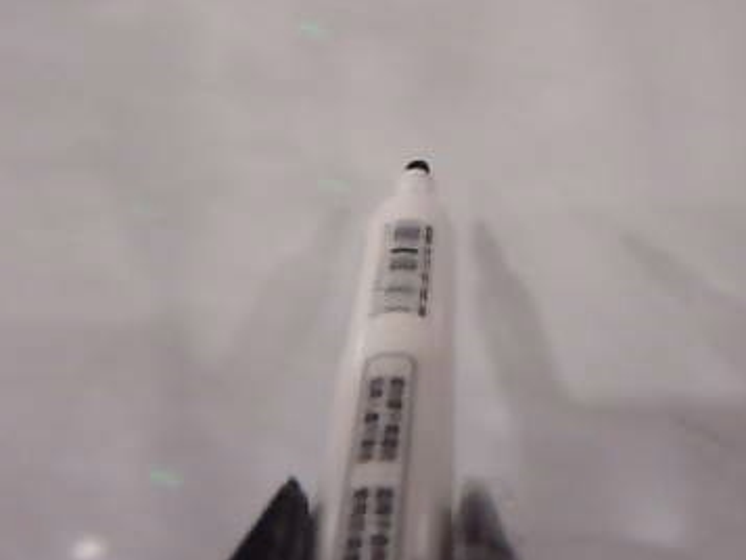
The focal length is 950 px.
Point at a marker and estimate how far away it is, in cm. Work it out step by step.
Pixel: (387, 418)
Edges: (337, 401), (451, 411)
Size in pixels = √((451 − 337)² + (411 − 401)²) = 114 px
Actual size ≈ 1.4 cm
Depth = focal length × actual size ÷ size in pixels = 950 × 1.4 ÷ 114 = 11.7 cm
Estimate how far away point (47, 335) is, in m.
0.267
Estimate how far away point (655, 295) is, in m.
0.218
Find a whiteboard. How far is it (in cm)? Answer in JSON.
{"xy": [721, 63], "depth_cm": 20.5}
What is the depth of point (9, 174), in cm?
26.0
